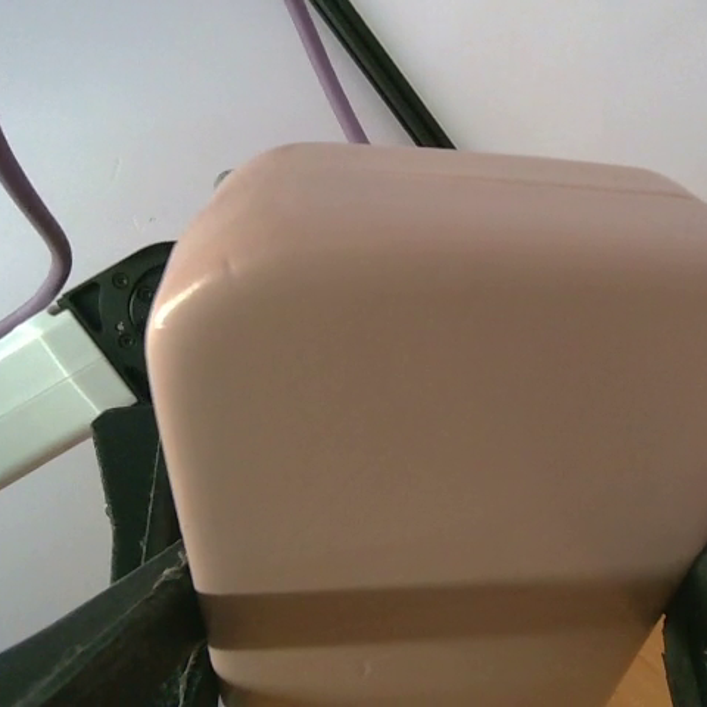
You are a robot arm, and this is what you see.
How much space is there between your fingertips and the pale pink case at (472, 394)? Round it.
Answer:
4cm
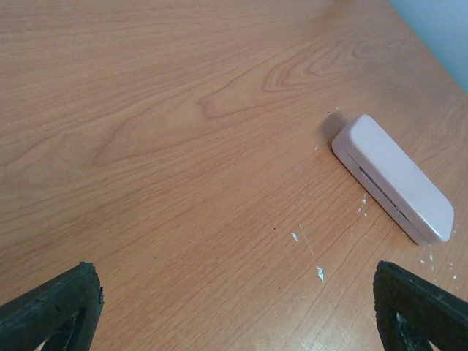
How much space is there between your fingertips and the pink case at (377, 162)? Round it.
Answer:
27cm
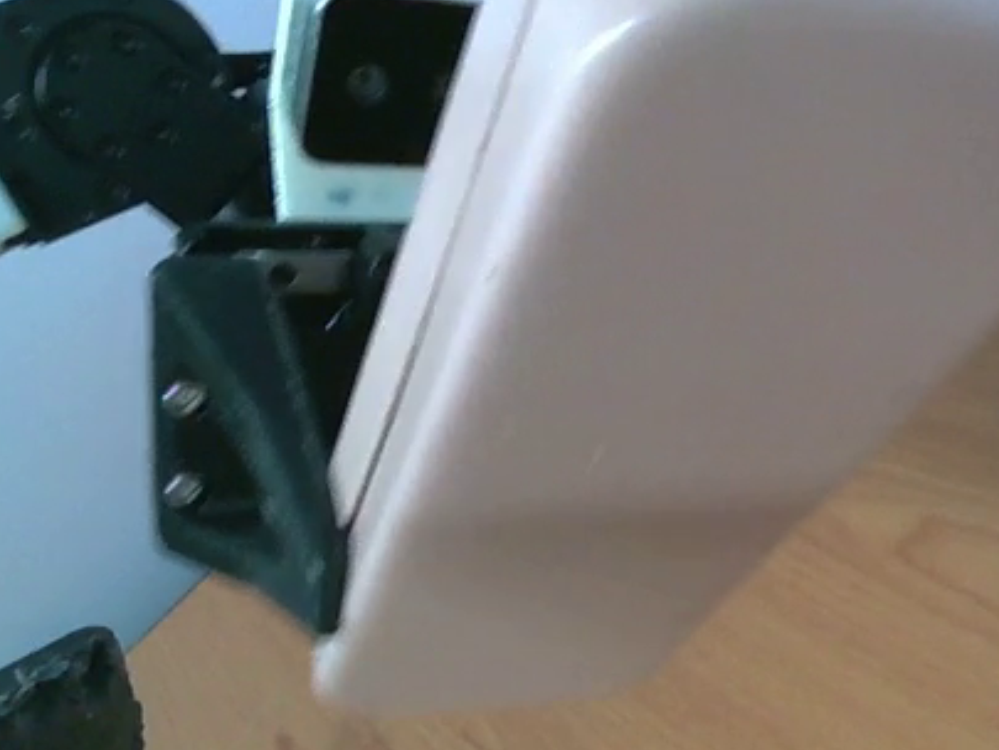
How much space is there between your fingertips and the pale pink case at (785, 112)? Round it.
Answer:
6cm
